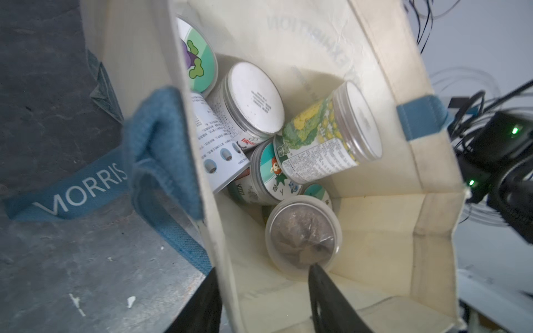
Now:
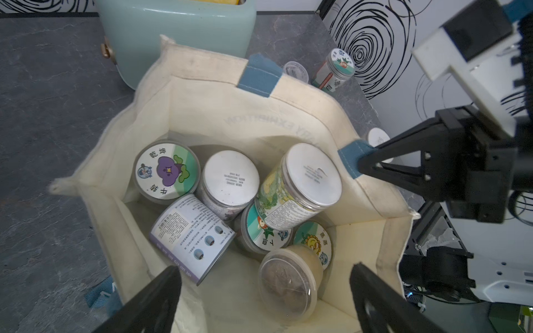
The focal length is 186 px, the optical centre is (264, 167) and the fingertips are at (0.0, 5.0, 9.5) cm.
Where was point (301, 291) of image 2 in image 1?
[327, 246]
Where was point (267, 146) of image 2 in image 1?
[301, 83]
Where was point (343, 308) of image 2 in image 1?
[354, 276]
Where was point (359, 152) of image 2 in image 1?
[427, 110]
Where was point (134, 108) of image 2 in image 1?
out of view
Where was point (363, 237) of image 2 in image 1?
[387, 209]
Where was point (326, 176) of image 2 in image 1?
[371, 129]
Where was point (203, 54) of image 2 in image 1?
out of view
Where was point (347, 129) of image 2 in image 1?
[420, 82]
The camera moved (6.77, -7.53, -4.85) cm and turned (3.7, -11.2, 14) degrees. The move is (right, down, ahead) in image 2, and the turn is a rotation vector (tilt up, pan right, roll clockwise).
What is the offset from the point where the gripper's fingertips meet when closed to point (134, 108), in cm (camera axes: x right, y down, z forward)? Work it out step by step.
Match in image 1: out of view, so can't triangulate
Depth by eye ≈ 16.0 cm
Right of the camera ≈ -11.2 cm
Down from the camera ≈ -4.8 cm
Offset = (right, down, depth) − fingertips = (-11.2, -4.8, 16.0) − (0.0, 5.0, 9.5) = (-11.2, -9.8, 6.5) cm
Between the fingers? no
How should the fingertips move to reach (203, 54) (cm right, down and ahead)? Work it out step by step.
Match in image 1: out of view, so can't triangulate
Depth by eye ≈ 16.9 cm
Right of the camera ≈ -5.6 cm
Down from the camera ≈ -9.7 cm
Offset = (right, down, depth) − fingertips = (-5.6, -9.7, 16.9) − (0.0, 5.0, 9.5) = (-5.6, -14.7, 7.4) cm
Between the fingers? no
